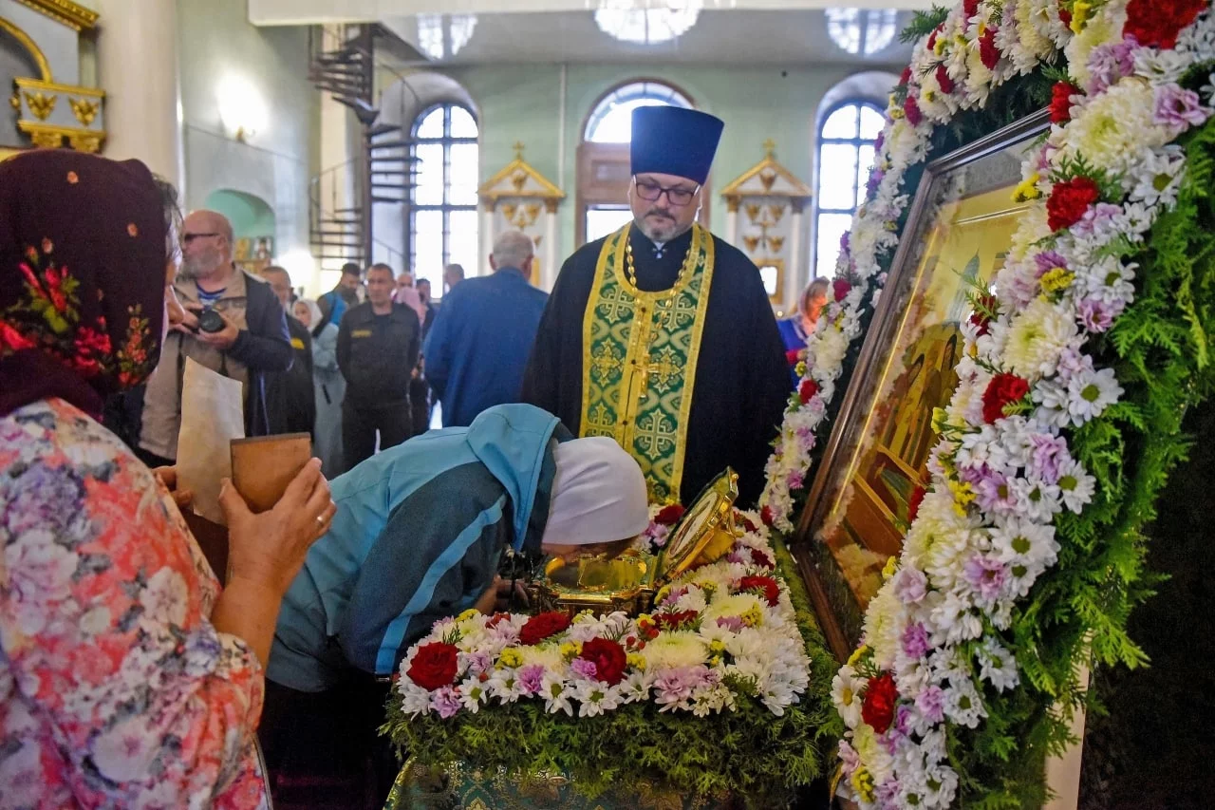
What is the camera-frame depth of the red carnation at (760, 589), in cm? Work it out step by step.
Opposite edges: (739, 580), (778, 600)
Actual size parallel to the image plane ~ 9.0 cm
Apparent size = sqrt((778 - 739)**2 + (600 - 580)**2) = 44 px
Focal length ~ 910 px
Depth = focal length * actual size / apparent size = 910 * 9.0 / 44 = 186.1 cm
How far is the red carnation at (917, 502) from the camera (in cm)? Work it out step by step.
Opposite edges: (923, 486), (908, 525)
Actual size parallel to the image plane ~ 6.4 cm
Apparent size = sqrt((923 - 908)**2 + (525 - 486)**2) = 42 px
Depth = focal length * actual size / apparent size = 910 * 6.4 / 42 = 138.7 cm
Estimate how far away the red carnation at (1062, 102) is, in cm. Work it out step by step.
Opposite edges: (1069, 82), (1052, 123)
Actual size parallel to the image plane ~ 5.7 cm
Apparent size = sqrt((1069 - 1052)**2 + (123 - 82)**2) = 44 px
Depth = focal length * actual size / apparent size = 910 * 5.7 / 44 = 117.9 cm
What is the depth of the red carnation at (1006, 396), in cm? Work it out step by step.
Opposite edges: (984, 421), (1026, 379)
Actual size parallel to the image plane ~ 7.3 cm
Apparent size = sqrt((1026 - 984)**2 + (421 - 379)**2) = 59 px
Depth = focal length * actual size / apparent size = 910 * 7.3 / 59 = 112.6 cm
